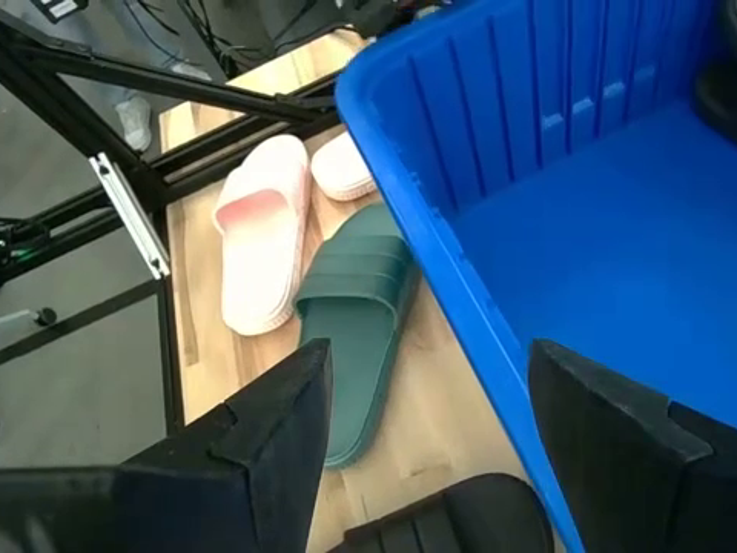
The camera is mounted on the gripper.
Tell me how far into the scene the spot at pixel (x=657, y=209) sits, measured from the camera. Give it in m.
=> 0.440 meters
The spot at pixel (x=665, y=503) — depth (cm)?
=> 6.2 centimeters
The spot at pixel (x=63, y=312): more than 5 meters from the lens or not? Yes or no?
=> no
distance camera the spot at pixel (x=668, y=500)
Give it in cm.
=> 6.2 centimeters
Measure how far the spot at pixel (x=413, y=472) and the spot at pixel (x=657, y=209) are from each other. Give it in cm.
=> 31.8 centimeters
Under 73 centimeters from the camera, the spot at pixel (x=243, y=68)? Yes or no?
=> no
